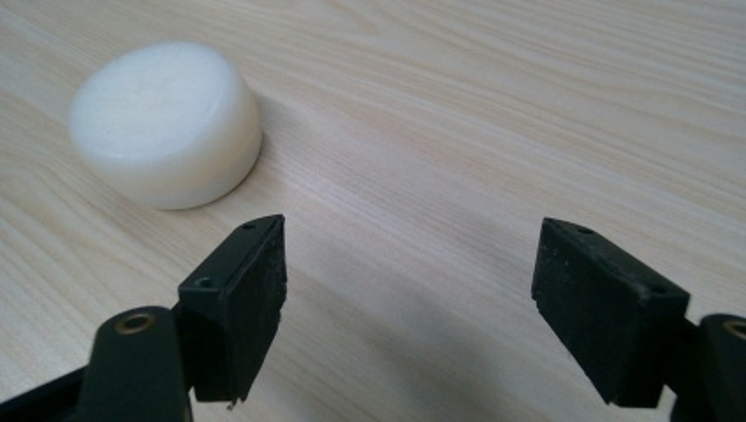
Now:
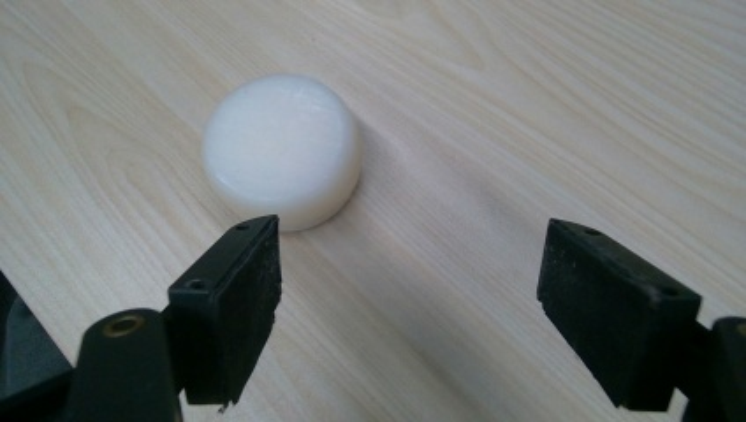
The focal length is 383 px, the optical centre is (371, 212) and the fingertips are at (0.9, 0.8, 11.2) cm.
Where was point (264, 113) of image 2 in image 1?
[138, 77]
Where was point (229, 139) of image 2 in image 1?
[98, 107]
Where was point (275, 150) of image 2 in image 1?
[150, 108]
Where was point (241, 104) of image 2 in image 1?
[113, 72]
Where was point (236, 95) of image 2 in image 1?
[107, 67]
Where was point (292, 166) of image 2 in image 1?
[169, 119]
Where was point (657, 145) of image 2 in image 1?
[561, 67]
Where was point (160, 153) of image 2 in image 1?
[41, 162]
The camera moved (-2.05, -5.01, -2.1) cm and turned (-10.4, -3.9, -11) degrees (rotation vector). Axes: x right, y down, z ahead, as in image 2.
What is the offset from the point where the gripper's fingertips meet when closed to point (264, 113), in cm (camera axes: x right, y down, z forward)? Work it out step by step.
Match in image 1: (138, 77)
Lens distortion: small
Corrected for the turn = (138, 77) rotated by (10.4, 3.9, 11) degrees = (190, -44)
Shift in y = -44 − 113 = -157 px
Pixels from centre = -44 − 212 = -256 px
Depth = (focal length × move down − pixels from centre × move ahead) / shift = (383 × (-5.01) − (-256) × (-2.1)) / (-157) = (-1918.83 − 537.6) / (-157) = -2456.43 / (-157) = 15.6 cm
Right of the camera = (x − centre x) × depth / focal length = (264 − 371) × 15.6 / 383 = -4.4 cm
Down from the camera = (y − centre y) × depth / focal length = (113 − 212) × 15.6 / 383 = -4.0 cm
Offset = (right, down, depth) − fingertips = (-4.4, -4.0, 15.6) − (0.9, 0.8, 11.2) = (-5.3, -4.8, 4.4) cm
Would the fingertips close on that exact spot? no
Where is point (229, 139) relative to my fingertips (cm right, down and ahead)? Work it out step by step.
Match in image 1: (98, 107)
Lens distortion: small
Corrected for the turn = (98, 107) rotated by (10.4, 3.9, 11) degrees = (148, -17)
Shift in y = -17 − 139 = -156 px
Pixels from centre = -17 − 212 = -229 px
Depth = (focal length × move down − pixels from centre × move ahead) / shift = (383 × (-5.01) − (-229) × (-2.1)) / (-156) = (-1918.83 − 480.9) / (-156) = -2399.73 / (-156) = 15.4 cm
Right of the camera = (x − centre x) × depth / focal length = (229 − 371) × 15.4 / 383 = -5.7 cm
Down from the camera = (y − centre y) × depth / focal length = (139 − 212) × 15.4 / 383 = -2.9 cm
Offset = (right, down, depth) − fingertips = (-5.7, -2.9, 15.4) − (0.9, 0.8, 11.2) = (-6.6, -3.7, 4.2) cm
Would the fingertips close on that exact spot? no
